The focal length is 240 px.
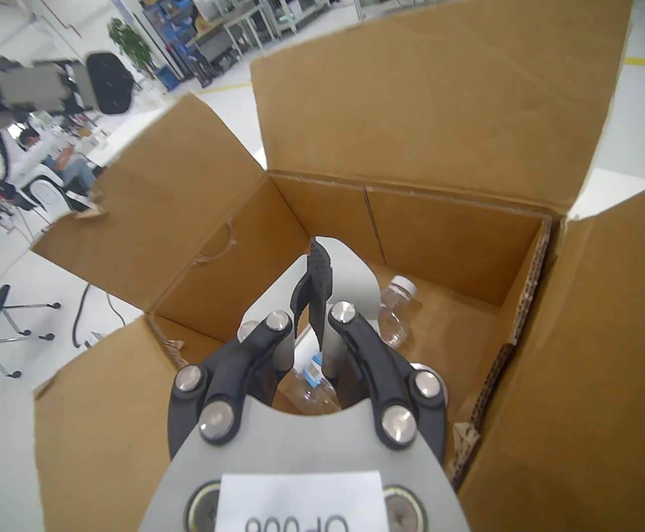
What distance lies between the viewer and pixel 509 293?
0.211 meters

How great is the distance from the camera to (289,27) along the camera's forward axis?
3883mm

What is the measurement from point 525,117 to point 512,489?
0.187 meters

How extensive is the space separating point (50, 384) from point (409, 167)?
1.238 feet

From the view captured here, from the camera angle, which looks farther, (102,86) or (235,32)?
(235,32)

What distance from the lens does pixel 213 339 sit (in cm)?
32.8

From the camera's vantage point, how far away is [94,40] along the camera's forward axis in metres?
3.819

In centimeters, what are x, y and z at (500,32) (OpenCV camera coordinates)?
(10.8, -12.9, 12.1)

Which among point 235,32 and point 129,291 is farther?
point 235,32

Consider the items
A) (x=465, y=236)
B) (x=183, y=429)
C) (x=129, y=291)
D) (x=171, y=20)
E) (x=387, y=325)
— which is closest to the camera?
(x=183, y=429)

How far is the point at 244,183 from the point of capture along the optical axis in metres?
0.313

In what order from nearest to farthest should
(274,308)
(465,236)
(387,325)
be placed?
(274,308), (465,236), (387,325)

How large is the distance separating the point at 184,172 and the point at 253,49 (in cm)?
563.1

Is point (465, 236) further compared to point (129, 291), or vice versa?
point (129, 291)

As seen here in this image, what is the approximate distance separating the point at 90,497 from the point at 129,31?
6.242 metres

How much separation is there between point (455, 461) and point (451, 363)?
164mm

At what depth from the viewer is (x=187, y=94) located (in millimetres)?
256

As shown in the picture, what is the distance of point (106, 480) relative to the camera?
0.140 m

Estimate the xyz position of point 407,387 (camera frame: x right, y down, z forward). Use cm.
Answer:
(2.9, 3.9, 7.1)

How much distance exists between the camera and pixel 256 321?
0.293 ft

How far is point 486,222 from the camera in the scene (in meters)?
0.179

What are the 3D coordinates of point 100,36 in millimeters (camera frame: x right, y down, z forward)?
(-3793, -3994, 3827)

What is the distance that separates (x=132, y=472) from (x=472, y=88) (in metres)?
0.329
